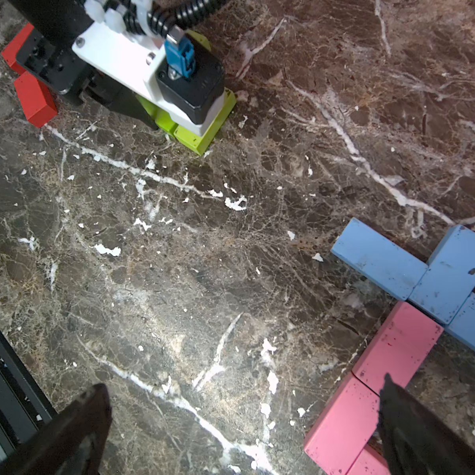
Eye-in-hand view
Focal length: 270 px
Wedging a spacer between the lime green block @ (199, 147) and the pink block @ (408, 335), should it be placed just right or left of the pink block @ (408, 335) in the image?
left
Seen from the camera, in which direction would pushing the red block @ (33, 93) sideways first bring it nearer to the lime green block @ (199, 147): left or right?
right
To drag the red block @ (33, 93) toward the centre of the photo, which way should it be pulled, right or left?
right
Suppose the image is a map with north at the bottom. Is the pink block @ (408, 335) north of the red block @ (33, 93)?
yes
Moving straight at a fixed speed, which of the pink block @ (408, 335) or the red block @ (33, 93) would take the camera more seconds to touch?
the red block
